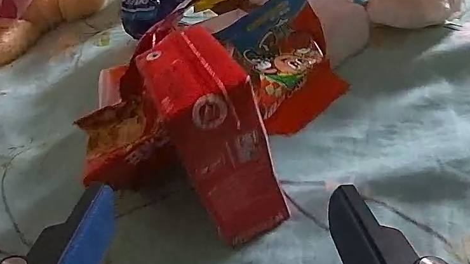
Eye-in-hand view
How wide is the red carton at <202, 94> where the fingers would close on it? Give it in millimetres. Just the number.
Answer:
30
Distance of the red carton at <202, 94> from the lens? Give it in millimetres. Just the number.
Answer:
121
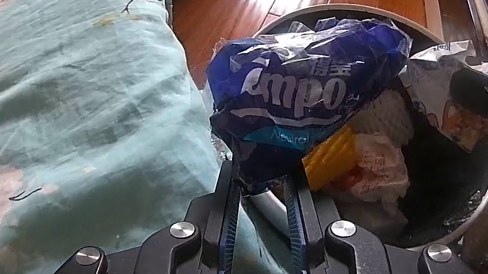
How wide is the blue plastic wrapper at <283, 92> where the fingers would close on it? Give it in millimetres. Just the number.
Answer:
43
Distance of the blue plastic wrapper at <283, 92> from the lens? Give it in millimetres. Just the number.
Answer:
101
